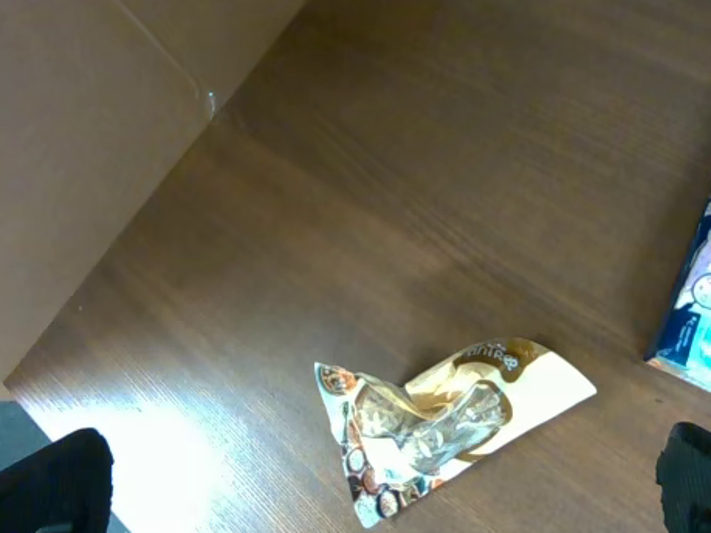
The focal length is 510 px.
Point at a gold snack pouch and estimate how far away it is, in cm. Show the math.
Location: (445, 420)
Endpoints: (338, 446), (583, 374)
Size in the image = sqrt((583 - 338)**2 + (446 - 374)**2) = 255 px
Actual size ~ 20.0 cm
Distance from the camera = focal length * actual size / size in the image = 510 * 20.0 / 255 = 40.0 cm
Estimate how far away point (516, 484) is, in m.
0.406
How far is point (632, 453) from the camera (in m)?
0.394
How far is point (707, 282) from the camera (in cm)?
36.1
